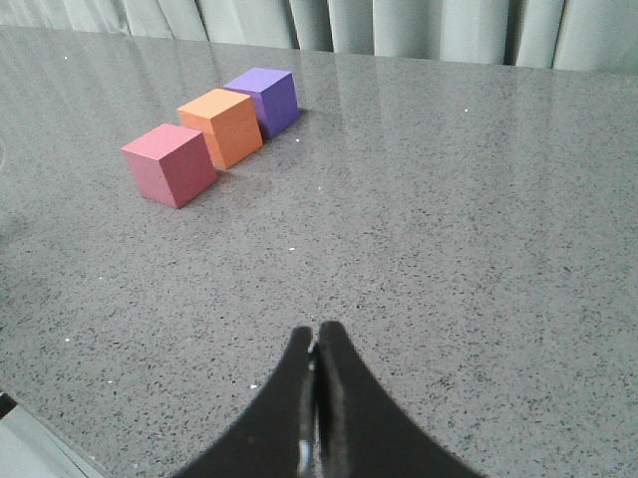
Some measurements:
Q: Exceeds 0.12 m in width: the pink cube seen at (169, 163)?
A: no
Q: distance from the orange cube seen at (222, 114) to the pink cube seen at (169, 163)?
A: 0.087 m
Q: What distance separates the pink cube seen at (169, 163) from the camera?
A: 0.476 m
